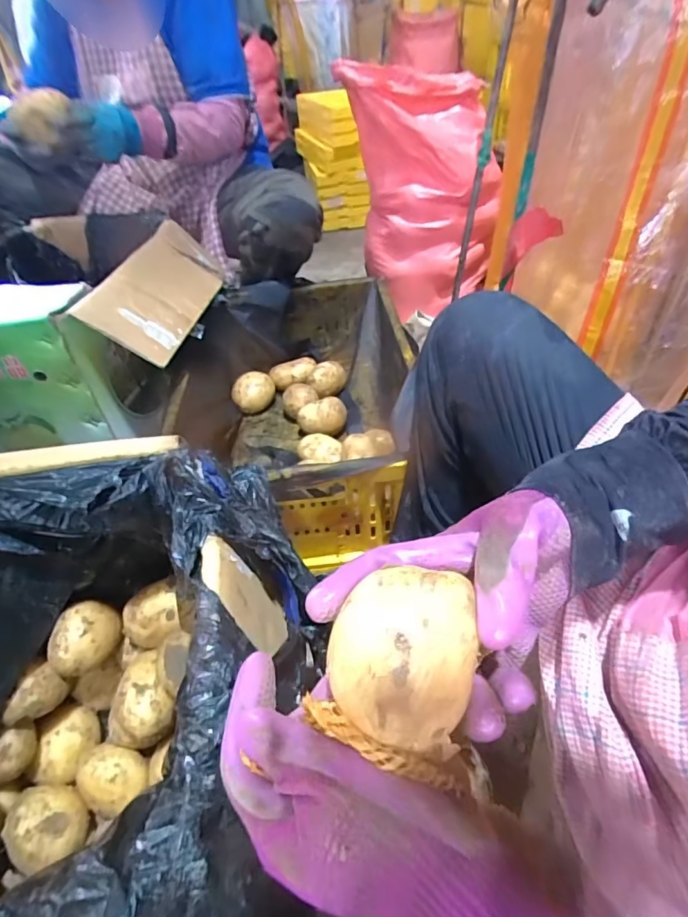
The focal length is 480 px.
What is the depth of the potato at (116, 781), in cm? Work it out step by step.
Edges: (88, 808), (144, 756)
Real span ≈ 8.2 cm
Span in the image = √((144 − 88)² + (808 − 756)²) = 76 px
Distance from the camera = focal length × real span ÷ span in the image = 480 × 8.2 ÷ 76 = 51.8 cm
